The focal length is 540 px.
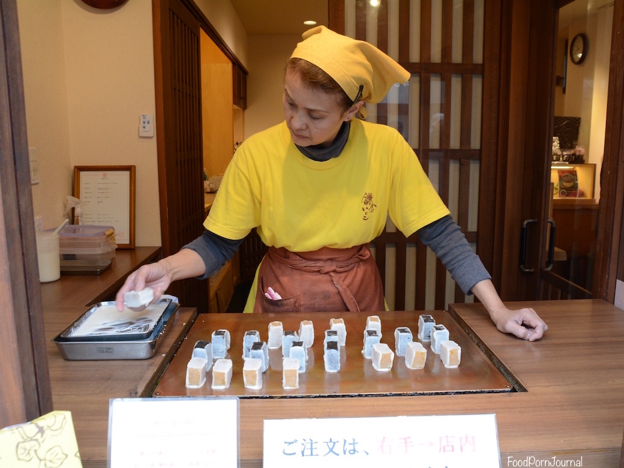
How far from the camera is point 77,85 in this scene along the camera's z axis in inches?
102

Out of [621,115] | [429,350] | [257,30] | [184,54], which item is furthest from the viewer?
[257,30]

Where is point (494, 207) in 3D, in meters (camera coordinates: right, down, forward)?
(0.94, -0.13, 2.75)

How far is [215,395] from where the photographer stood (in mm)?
1009

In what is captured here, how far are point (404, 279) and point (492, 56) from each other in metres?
1.21

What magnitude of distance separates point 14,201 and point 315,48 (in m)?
0.88

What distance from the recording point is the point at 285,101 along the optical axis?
4.59ft

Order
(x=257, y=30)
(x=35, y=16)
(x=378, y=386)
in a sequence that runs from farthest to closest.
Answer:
(x=257, y=30)
(x=35, y=16)
(x=378, y=386)

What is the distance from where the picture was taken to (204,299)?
12.4ft

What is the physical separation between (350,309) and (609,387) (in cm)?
80

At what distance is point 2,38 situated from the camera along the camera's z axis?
588mm

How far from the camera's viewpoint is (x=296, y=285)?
5.44ft

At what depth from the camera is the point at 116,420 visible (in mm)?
673

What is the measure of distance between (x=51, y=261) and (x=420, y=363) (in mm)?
1551

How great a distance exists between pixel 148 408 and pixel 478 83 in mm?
2480

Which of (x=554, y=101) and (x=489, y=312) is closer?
(x=489, y=312)

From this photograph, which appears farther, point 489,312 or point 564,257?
point 564,257

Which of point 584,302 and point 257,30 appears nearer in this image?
point 584,302

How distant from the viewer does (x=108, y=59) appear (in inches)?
102

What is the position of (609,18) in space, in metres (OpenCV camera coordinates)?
(1.14, -0.83, 2.03)

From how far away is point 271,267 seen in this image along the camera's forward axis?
1734 mm

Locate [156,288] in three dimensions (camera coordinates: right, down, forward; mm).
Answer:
(-368, 128, 1275)

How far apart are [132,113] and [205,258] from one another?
1.43 meters
